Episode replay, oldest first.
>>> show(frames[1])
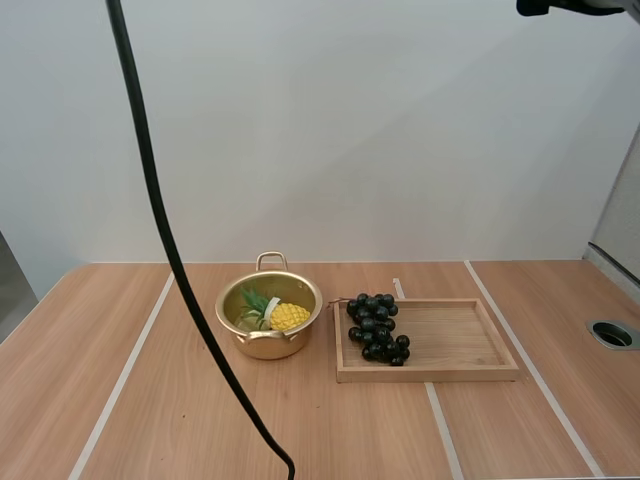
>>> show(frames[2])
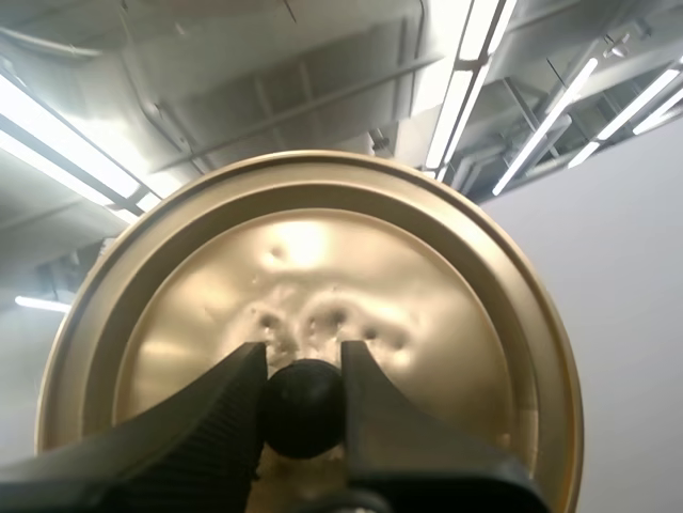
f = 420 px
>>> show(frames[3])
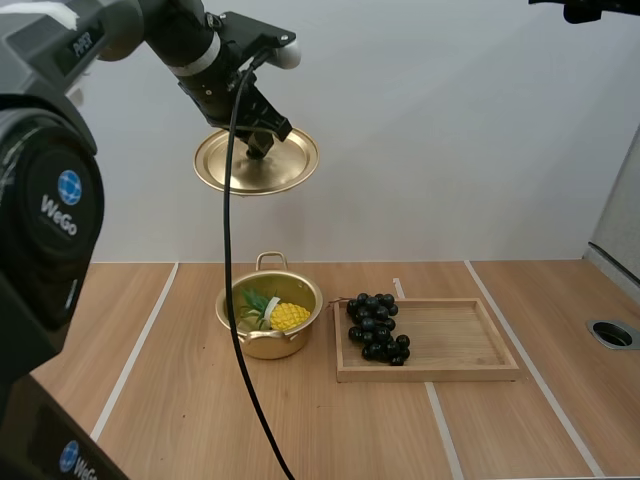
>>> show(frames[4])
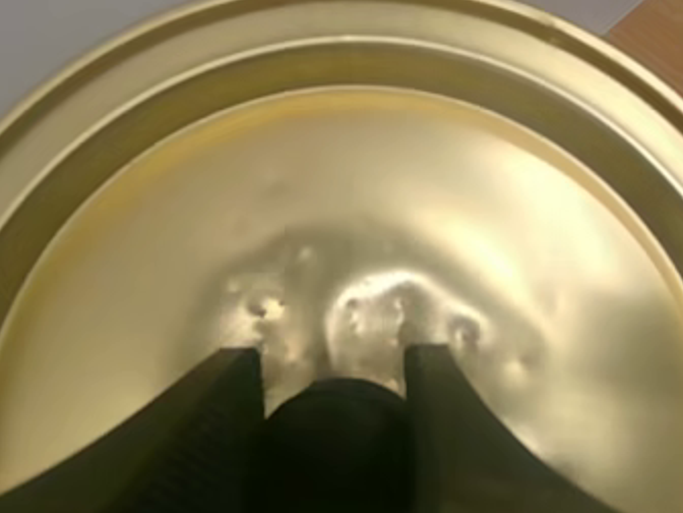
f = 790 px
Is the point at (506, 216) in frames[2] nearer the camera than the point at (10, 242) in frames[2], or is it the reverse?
The point at (506, 216) in frames[2], I think.
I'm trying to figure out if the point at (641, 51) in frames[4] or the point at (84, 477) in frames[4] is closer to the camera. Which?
The point at (84, 477) in frames[4] is nearer.
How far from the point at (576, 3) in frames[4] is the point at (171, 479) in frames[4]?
roughly 0.40 metres
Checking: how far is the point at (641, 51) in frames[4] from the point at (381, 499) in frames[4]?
Looks like 0.41 metres.
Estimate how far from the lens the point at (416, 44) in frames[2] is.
The depth is 2.17 metres.
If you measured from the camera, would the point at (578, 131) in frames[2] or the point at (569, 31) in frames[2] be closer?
The point at (569, 31) in frames[2], by the look of it.
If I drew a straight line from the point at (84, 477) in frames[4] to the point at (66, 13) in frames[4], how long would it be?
0.19 metres or so.
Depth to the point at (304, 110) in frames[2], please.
Close to 2.36 metres.
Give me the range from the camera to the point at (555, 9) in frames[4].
0.41 metres, roughly.
